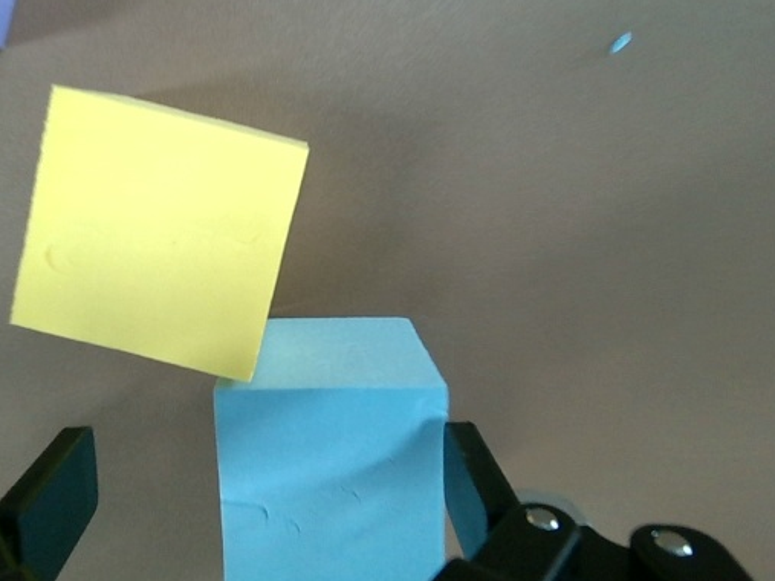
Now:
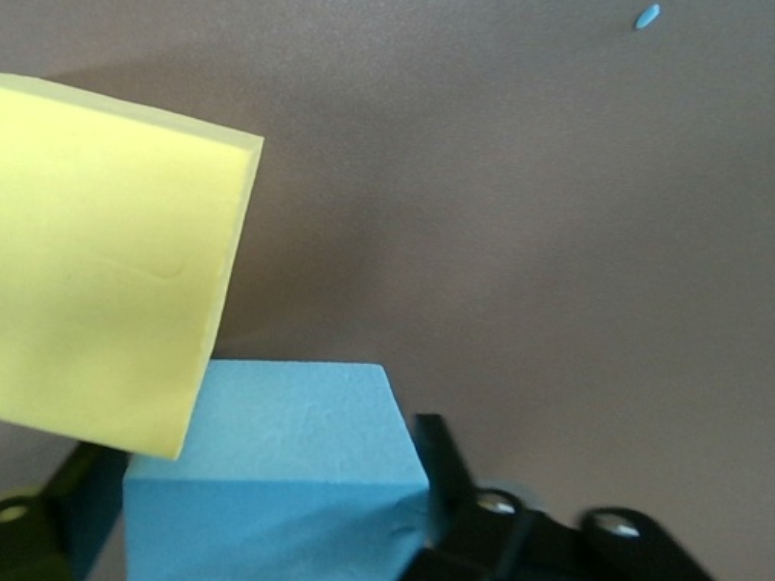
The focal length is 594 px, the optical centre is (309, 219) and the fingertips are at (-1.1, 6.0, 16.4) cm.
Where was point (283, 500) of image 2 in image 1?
[334, 404]
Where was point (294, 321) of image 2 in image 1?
[334, 292]
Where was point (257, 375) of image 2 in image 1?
[307, 327]
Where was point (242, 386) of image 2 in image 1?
[296, 334]
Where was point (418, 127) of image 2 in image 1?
[432, 134]
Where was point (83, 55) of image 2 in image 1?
[164, 79]
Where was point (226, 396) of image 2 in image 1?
[284, 340]
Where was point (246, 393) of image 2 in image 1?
[300, 338]
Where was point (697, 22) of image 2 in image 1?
[662, 47]
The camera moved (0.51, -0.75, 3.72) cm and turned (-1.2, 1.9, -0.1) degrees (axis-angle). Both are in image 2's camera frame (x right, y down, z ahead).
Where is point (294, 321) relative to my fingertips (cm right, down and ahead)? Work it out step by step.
Same point in image 1: (334, 292)
Lens distortion: small
Without the rotation = (334, 292) rotated by (1.2, -1.9, 0.1) degrees = (314, 279)
Disparity in y = 279 − 321 = -42 px
Pixels from centre = 279 − 219 = 60 px
Depth = (focal length × move down − pixels from centre × move ahead) / disparity = (594 × (-0.75) − 60 × 3.72) / (-42) = (-445.5 − 223.2) / (-42) = -668.7 / (-42) = 15.9 cm
Right of the camera = (x − centre x) × depth / focal length = (294 − 309) × 15.9 / 594 = -0.4 cm
Down from the camera = (y − centre y) × depth / focal length = (321 − 219) × 15.9 / 594 = 2.7 cm
From the fingertips = (right, down, depth) − fingertips = (-0.4, 2.7, 15.9) − (-1.1, 6.0, 16.4) = (0.7, -3.3, -0.5) cm
Between the fingers? no
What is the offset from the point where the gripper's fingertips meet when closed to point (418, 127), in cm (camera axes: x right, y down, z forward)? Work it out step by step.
Same point in image 1: (432, 134)
Lens distortion: small
Without the rotation = (432, 134) rotated by (1.2, -1.9, 0.1) degrees = (412, 122)
Disparity in x = 412 − 418 = -6 px, too small to triangulate
Estimated depth ≈ 15.8 cm
Right of the camera = (x − centre x) × depth / focal length = (418 − 309) × 15.8 / 594 = 2.9 cm
Down from the camera = (y − centre y) × depth / focal length = (127 − 219) × 15.8 / 594 = -2.4 cm
From the fingertips = (right, down, depth) − fingertips = (2.9, -2.4, 15.8) − (-1.1, 6.0, 16.4) = (4.0, -8.4, -0.6) cm
Between the fingers? no
